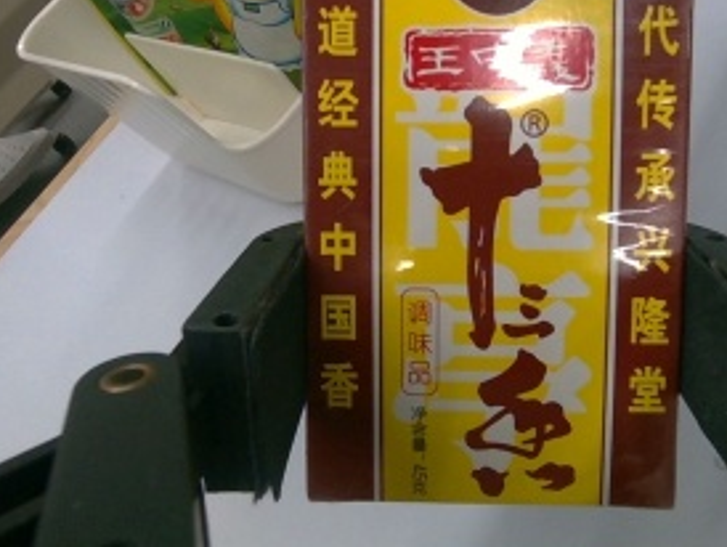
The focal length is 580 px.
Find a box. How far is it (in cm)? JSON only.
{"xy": [494, 94], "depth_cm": 7.8}
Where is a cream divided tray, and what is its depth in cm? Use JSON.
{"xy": [189, 123], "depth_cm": 20.8}
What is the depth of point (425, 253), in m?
0.081
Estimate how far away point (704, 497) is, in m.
0.149
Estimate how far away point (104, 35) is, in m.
0.283
